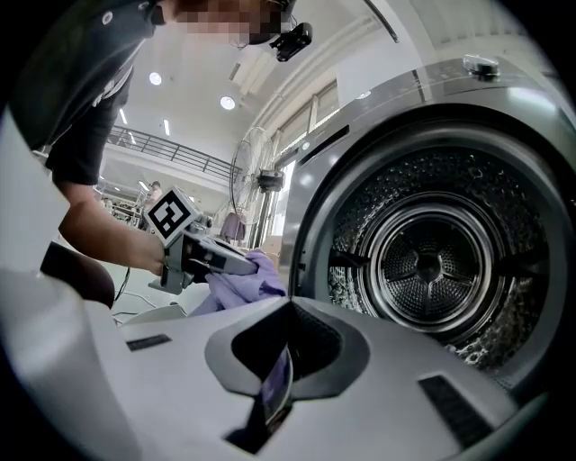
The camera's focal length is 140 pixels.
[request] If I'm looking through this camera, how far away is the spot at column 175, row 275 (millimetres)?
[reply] 164
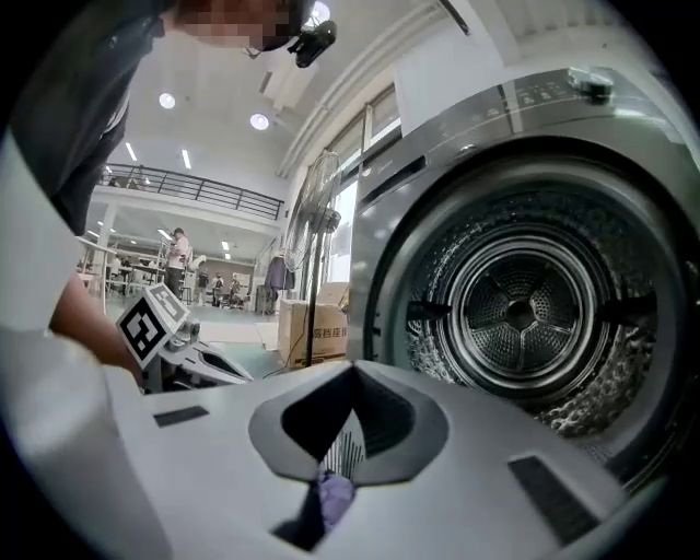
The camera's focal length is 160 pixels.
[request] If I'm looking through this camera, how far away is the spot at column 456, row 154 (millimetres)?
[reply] 165
